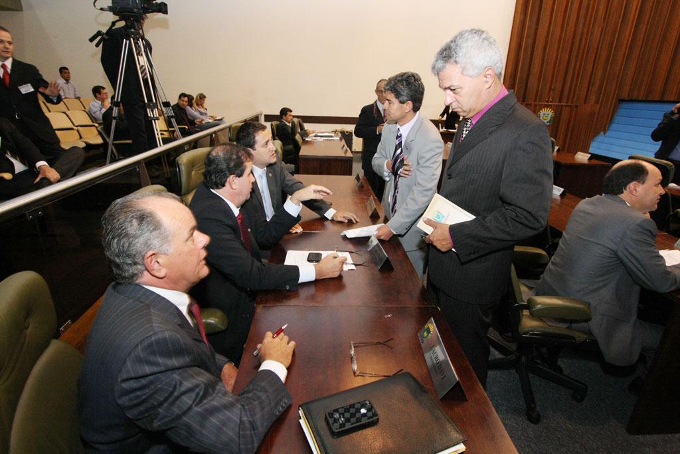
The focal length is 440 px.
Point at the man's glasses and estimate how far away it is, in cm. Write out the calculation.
Pixel: (354, 359)
Edge pixels: (349, 347), (396, 374)
Apparent span = sqrt((396 - 349)^2 + (374 - 347)^2) = 54 px
Actual span ≈ 13.5 cm
Depth = focal length * actual span / apparent span = 440 * 13.5 / 54 = 110.0 cm
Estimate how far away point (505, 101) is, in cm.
139.6
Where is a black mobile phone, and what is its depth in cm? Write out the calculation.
Pixel: (351, 418)
Edge pixels: (328, 425), (376, 410)
Apparent span = sqrt((376 - 328)^2 + (425 - 410)^2) = 50 px
Actual span ≈ 10.8 cm
Depth = focal length * actual span / apparent span = 440 * 10.8 / 50 = 95.0 cm
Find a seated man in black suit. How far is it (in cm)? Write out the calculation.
Pixel: (246, 244)
Edge pixels: (238, 145), (238, 360)
Apparent span = 360 - 145 = 215 px
Actual span ≈ 84.4 cm
Depth = focal length * actual span / apparent span = 440 * 84.4 / 215 = 172.7 cm
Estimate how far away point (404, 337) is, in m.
1.253
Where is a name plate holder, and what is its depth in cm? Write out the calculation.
Pixel: (437, 359)
Edge pixels: (425, 323), (465, 399)
Apparent span = sqrt((465 - 425)^2 + (399 - 323)^2) = 86 px
Actual span ≈ 21.6 cm
Depth = focal length * actual span / apparent span = 440 * 21.6 / 86 = 110.5 cm
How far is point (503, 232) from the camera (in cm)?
138.5
